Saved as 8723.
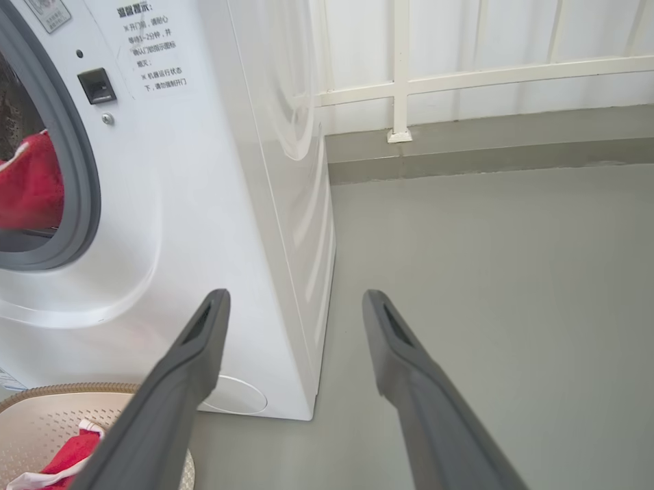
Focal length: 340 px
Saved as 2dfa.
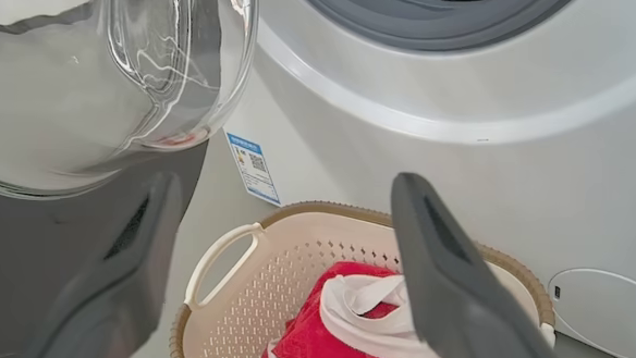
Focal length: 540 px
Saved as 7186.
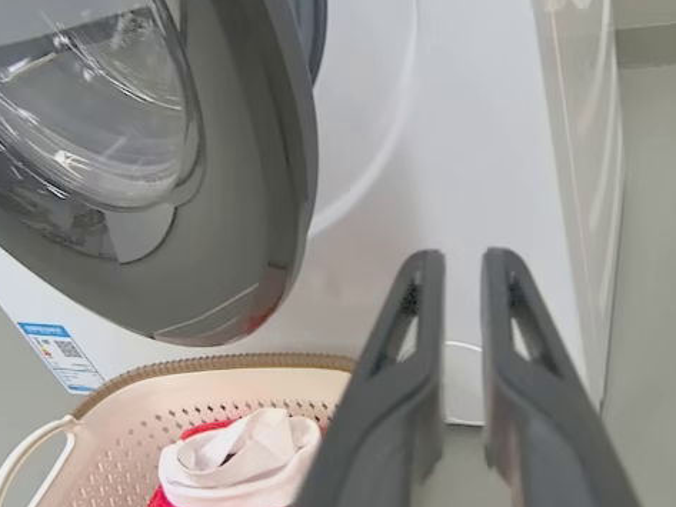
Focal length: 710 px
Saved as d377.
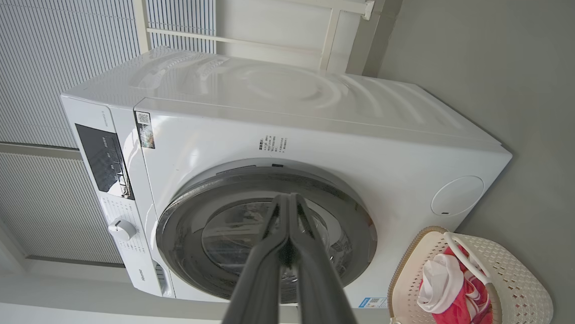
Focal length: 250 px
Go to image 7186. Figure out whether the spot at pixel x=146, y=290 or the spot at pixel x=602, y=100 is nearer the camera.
the spot at pixel x=146, y=290
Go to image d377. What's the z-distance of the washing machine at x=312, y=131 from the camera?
approx. 425 millimeters
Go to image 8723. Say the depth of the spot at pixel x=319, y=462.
approx. 437 millimeters
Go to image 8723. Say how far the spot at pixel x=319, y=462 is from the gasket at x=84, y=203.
approx. 416 millimeters
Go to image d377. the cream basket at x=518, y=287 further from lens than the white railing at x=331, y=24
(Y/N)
N
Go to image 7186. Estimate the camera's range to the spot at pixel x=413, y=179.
approx. 474 millimeters
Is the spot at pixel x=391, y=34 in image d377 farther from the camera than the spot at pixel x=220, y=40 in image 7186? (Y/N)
Y
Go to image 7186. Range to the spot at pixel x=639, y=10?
approx. 1064 millimeters
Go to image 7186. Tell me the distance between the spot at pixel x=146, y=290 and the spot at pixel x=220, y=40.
approx. 264 millimeters
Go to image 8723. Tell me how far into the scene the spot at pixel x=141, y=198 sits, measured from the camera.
approx. 272 millimeters
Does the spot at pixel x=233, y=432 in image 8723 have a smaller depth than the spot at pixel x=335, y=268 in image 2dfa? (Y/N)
Y
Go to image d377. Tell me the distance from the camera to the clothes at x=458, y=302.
approx. 460 millimeters
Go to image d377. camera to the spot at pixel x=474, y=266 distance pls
approx. 423 millimeters
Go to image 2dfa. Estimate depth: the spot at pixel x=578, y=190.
approx. 420 millimeters
